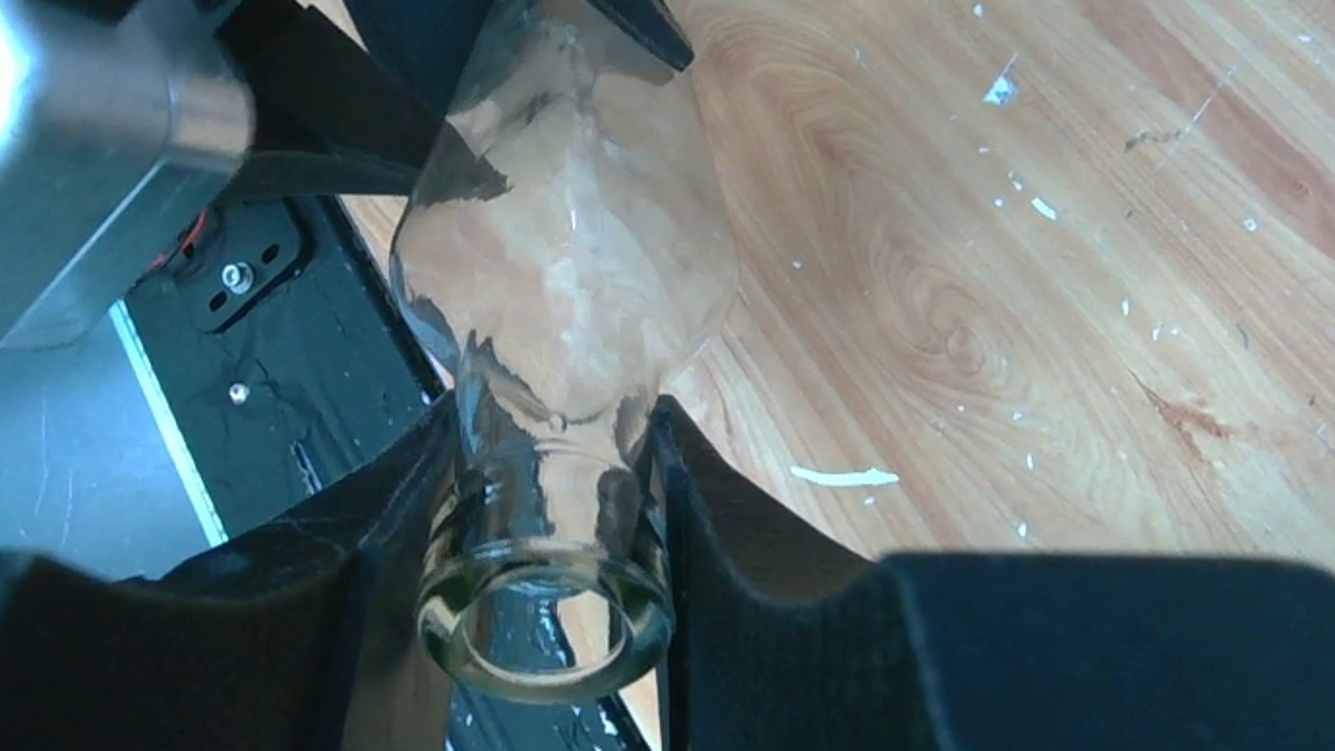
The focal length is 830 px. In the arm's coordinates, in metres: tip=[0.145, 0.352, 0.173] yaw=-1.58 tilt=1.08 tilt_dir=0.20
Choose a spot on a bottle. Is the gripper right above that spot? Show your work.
Bottle: pixel (563, 254)
Going straight down, the gripper lands at: (560, 411)
Offset right in the image ≈ 0.009 m
Offset up in the image ≈ 0.024 m
Image right, in the arm's axes = (cos(yaw), sin(yaw)) = (cos(-1.58), sin(-1.58)) = (-0.009, -1.000)
Image up, in the arm's axes = (-sin(yaw), cos(yaw)) = (1.000, -0.009)
Move = offset right × image right + offset up × image up = 0.009 × (-0.009, -1.000) + 0.024 × (1.000, -0.009) = (0.024, -0.009) m
New position = tip + move = (0.145, 0.352) + (0.024, -0.009) = (0.169, 0.343) m
Length of the move = √(0.024² + (-0.009)²) = 0.026 m
Lined up (within 0.02 m)? 0.026 ≥ 0.02, so no
